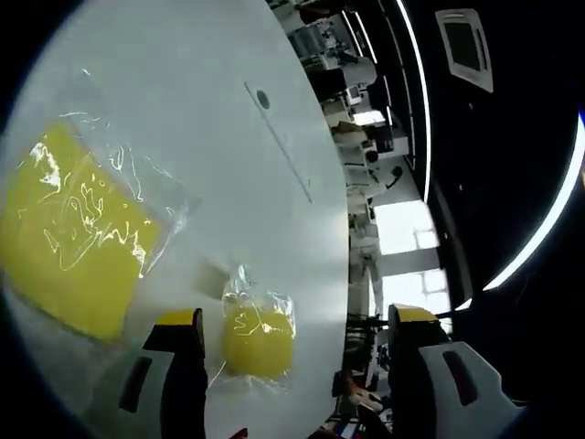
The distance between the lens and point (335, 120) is 509.1 cm.
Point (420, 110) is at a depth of 379.2 cm.
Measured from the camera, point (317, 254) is 43.1 cm away.
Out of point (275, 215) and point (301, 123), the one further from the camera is point (301, 123).
